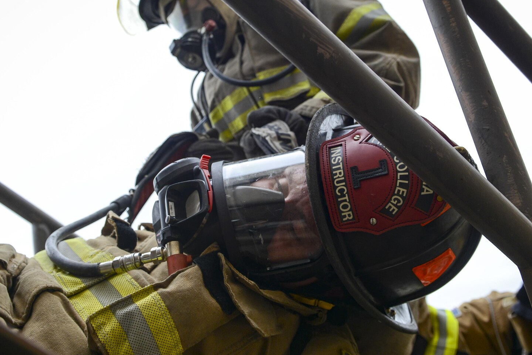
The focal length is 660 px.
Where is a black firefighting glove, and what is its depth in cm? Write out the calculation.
Location: (273, 131)
Endpoints: (239, 140), (308, 121)
Span in the image = √((308 - 239)² + (140 - 121)²) = 72 px
Actual span ≈ 10.7 cm
Depth = focal length × actual span / span in the image = 660 × 10.7 / 72 = 98.1 cm
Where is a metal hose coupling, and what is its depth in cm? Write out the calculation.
Location: (133, 261)
Endpoints: (98, 269), (167, 253)
Span in the image = √((167 - 98)² + (269 - 253)²) = 71 px
Actual span ≈ 7.5 cm
Depth = focal length × actual span / span in the image = 660 × 7.5 / 71 = 69.7 cm
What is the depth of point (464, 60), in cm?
62.5
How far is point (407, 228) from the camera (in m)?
0.692
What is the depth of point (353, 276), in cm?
68.9
